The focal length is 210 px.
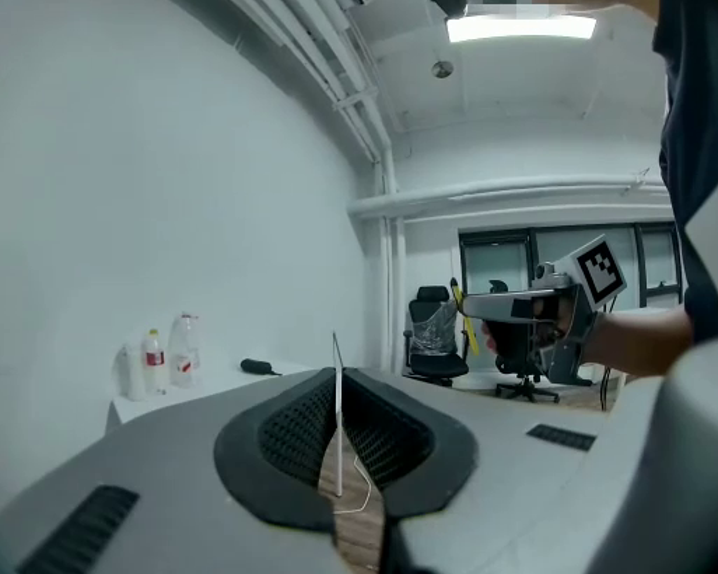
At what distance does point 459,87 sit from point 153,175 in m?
2.961

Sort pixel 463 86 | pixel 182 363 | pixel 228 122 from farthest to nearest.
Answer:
pixel 463 86, pixel 228 122, pixel 182 363

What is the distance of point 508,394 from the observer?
191.3cm

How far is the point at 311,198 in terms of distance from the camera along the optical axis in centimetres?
159.1

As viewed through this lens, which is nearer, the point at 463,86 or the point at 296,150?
the point at 296,150

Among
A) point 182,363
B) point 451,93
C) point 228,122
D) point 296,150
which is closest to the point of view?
point 182,363

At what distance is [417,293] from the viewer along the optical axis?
2364 millimetres

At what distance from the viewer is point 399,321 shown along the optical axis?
2341mm

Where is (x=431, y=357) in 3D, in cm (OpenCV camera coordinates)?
(75.7, 73.9, 212.8)

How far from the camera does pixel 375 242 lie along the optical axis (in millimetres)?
2646

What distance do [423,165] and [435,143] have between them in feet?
1.233

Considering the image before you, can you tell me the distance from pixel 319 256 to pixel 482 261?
78.15 inches

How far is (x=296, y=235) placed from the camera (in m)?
1.424

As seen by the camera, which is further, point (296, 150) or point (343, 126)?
point (343, 126)

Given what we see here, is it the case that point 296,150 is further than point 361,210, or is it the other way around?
point 361,210

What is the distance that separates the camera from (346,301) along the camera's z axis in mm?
2162

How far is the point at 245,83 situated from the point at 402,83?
1.790m

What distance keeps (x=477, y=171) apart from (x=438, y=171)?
0.466 metres

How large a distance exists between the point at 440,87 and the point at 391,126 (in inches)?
30.75

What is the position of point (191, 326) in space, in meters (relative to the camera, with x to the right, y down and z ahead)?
(-0.658, 0.174, 0.687)

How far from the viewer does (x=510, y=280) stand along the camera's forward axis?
7.657 feet

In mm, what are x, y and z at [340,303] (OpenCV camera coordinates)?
(-175, 158, 2039)

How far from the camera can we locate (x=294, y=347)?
140.8 centimetres
